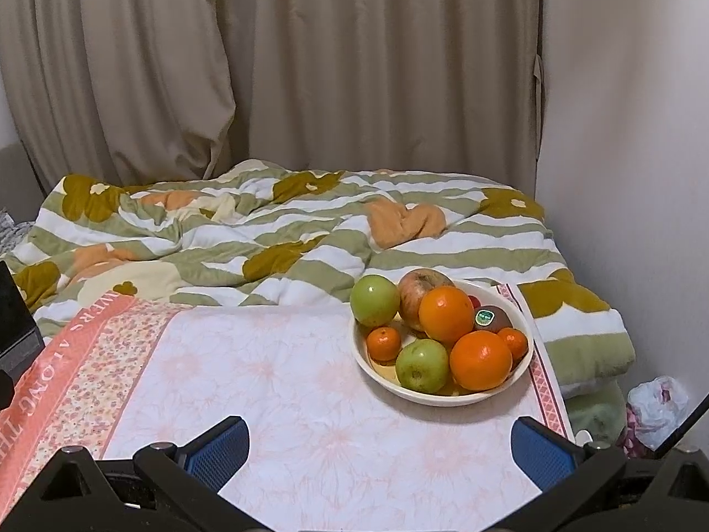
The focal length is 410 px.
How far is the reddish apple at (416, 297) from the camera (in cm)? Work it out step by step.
Real size ≈ 6.7 cm
Opposite edges: (403, 319), (434, 270)
Apparent size = √((434 - 403)² + (319 - 270)²) = 58 px
Distance = focal length × real size / apparent size = 410 × 6.7 / 58 = 47.4 cm
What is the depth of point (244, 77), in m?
1.248
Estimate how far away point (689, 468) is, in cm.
7.0
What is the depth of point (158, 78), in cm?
114.7
